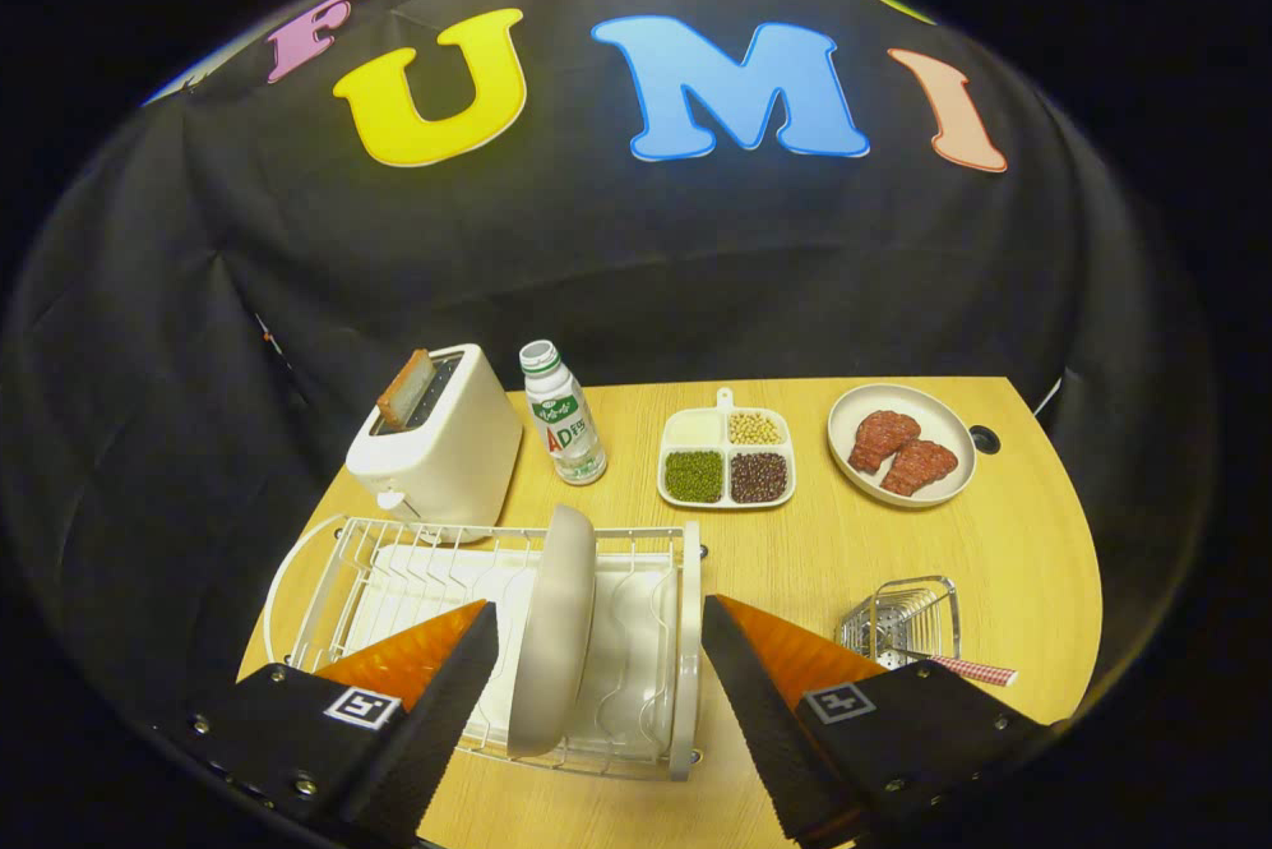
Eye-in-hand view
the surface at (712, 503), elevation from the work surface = 0.016 m
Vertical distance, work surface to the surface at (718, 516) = 0.000 m
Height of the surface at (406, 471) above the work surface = 0.152 m
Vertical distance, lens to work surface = 0.392 m
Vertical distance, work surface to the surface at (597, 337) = 0.067 m
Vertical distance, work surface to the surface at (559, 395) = 0.151 m
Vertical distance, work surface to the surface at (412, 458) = 0.161 m
